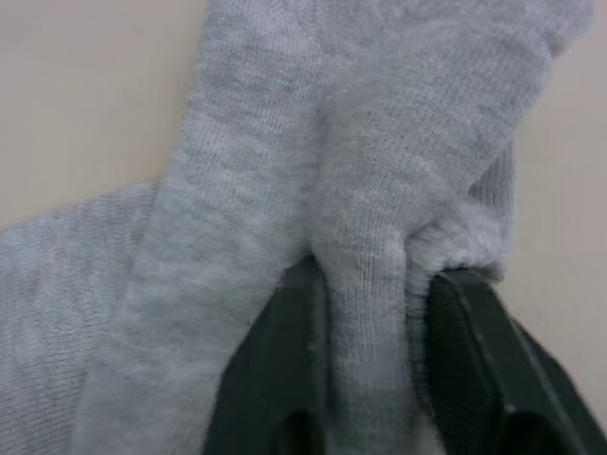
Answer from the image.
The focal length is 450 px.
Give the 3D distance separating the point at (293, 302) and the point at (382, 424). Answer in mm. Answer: Approx. 27 millimeters
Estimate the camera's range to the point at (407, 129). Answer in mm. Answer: Approx. 78 millimeters
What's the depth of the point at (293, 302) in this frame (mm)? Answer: Approx. 74 millimeters
